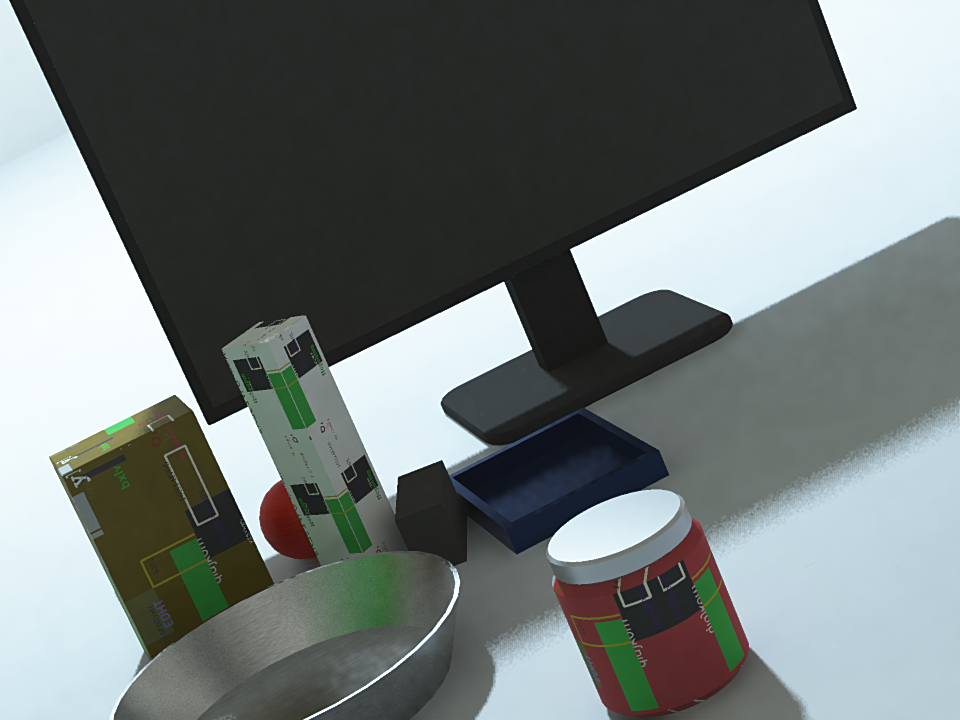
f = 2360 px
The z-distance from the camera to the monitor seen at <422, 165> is 6.0 feet.
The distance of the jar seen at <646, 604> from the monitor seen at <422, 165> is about 2.1 feet.
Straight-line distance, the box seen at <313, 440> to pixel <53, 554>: 1.6 feet.
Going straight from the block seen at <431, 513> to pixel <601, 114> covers 1.4 feet.
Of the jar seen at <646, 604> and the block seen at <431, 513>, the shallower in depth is the jar.
